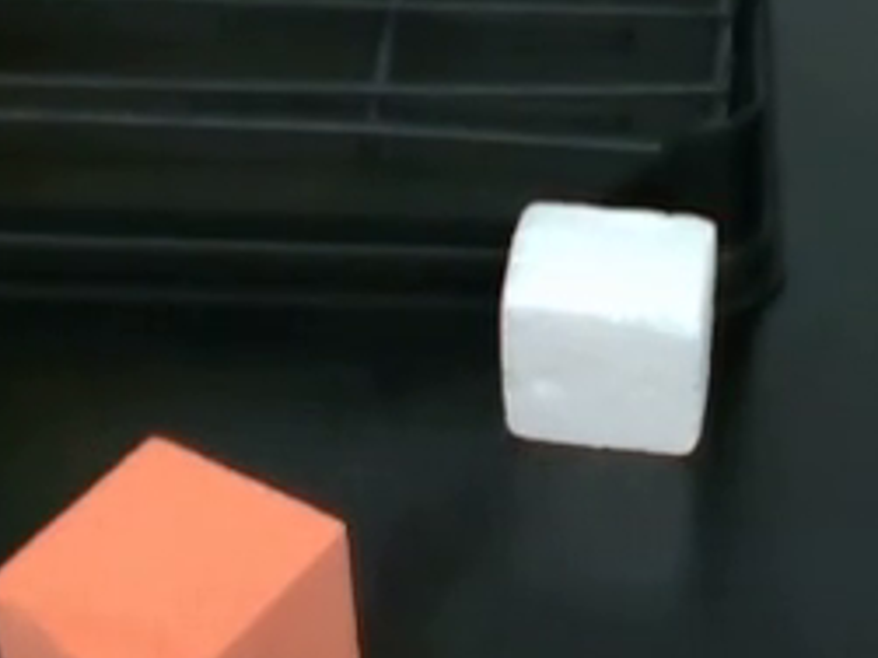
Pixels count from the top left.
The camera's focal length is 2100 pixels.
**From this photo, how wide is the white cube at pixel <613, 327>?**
Approximately 3.2 centimetres

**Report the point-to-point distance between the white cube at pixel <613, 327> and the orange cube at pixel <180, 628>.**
Approximately 8.4 centimetres

